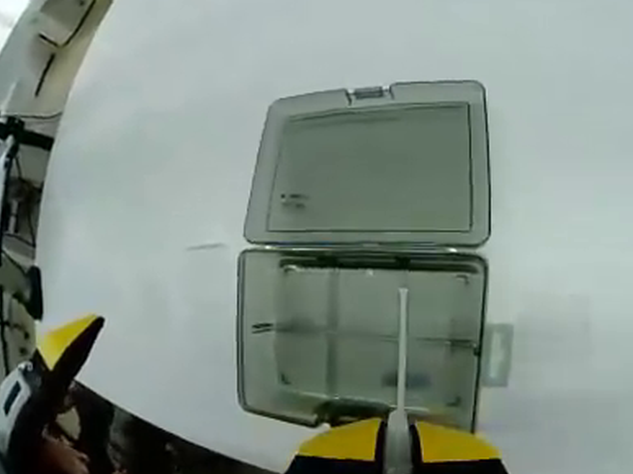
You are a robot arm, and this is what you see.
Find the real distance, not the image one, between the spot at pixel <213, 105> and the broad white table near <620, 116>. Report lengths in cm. The distance is about 38.0 centimetres.
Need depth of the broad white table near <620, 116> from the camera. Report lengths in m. About 0.177 metres.
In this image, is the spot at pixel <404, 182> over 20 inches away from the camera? no
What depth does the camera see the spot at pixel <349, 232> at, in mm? I'd estimate 226 millimetres.
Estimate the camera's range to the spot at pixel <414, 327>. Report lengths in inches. About 8.8 inches.
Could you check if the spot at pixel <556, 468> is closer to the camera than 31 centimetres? yes
